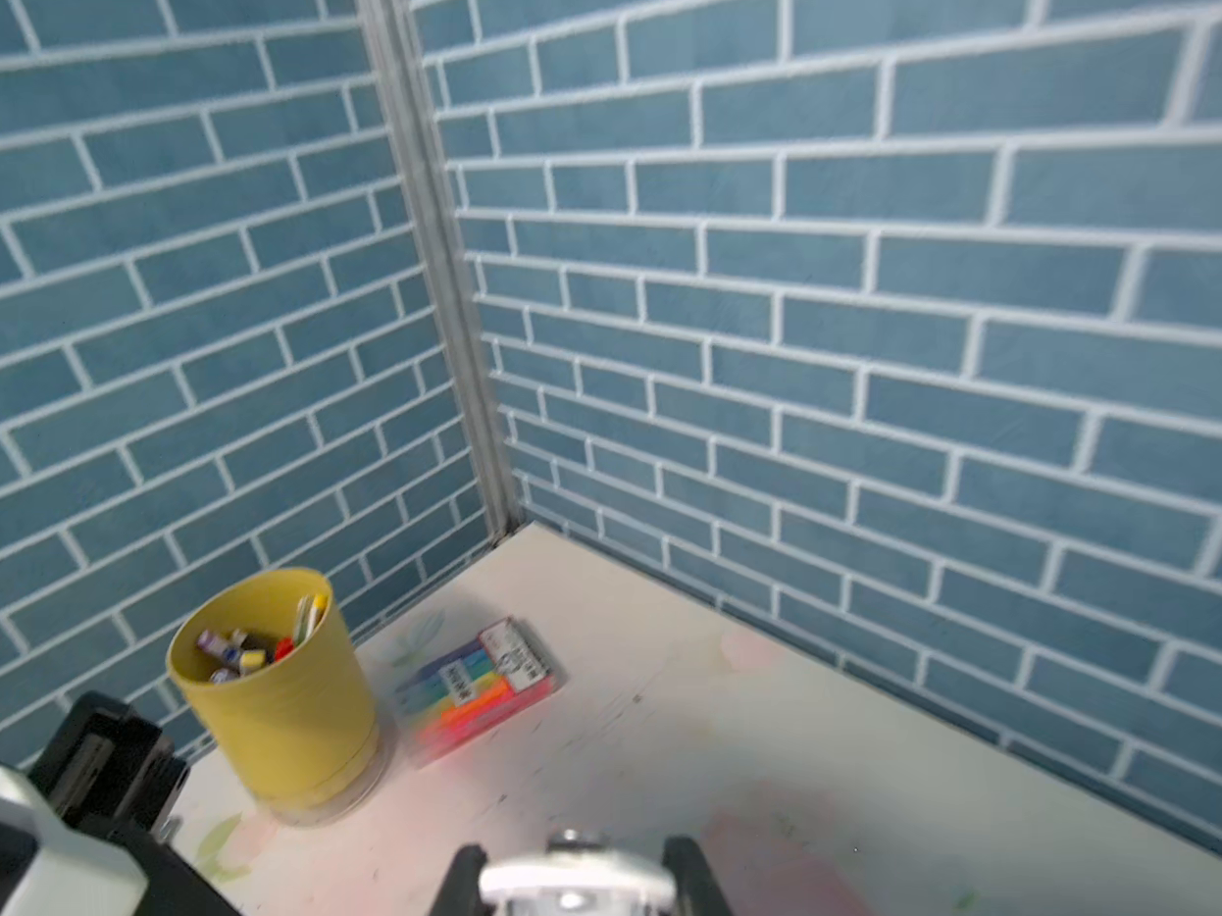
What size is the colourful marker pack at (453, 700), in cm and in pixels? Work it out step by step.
Actual span ≈ 13.7 cm
Edges: (403, 730), (535, 651)
Span in pixels = √((535 − 403)² + (730 − 651)²) = 154 px
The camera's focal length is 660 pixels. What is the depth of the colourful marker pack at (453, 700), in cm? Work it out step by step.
Depth = focal length × actual span / span in pixels = 660 × 13.7 / 154 = 58.7 cm
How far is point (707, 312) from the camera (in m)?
0.515
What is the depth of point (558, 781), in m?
0.526
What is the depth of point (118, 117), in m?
0.494
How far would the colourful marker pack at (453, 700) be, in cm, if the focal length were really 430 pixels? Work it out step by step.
Depth = focal length × actual span / span in pixels = 430 × 13.7 / 154 = 38.3 cm
